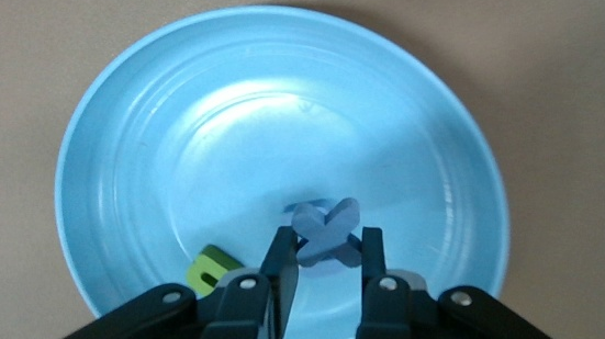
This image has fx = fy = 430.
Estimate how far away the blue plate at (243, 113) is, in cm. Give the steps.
Actual span ≈ 18.1 cm
Edge pixels: (58, 166), (487, 144)
Span in the image = √((487 − 58)² + (166 − 144)²) = 430 px
Depth = focal length × actual span / span in the image = 430 × 18.1 / 430 = 18.1 cm
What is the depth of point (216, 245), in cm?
21.3
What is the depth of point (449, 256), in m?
0.197
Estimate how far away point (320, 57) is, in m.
0.181
